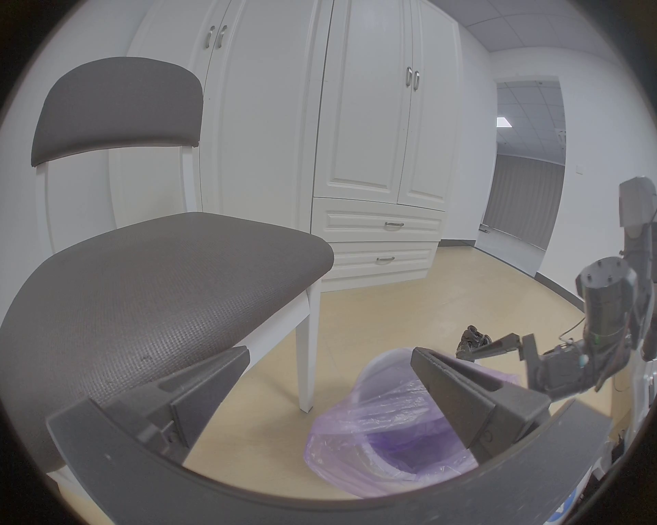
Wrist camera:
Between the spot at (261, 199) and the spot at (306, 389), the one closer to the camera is the spot at (306, 389).
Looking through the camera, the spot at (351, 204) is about 69.2 cm away.
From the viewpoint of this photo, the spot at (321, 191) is 63.5 cm away.
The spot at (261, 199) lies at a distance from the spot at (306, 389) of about 58.2 cm.
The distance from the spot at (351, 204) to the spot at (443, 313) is 68.2 cm.
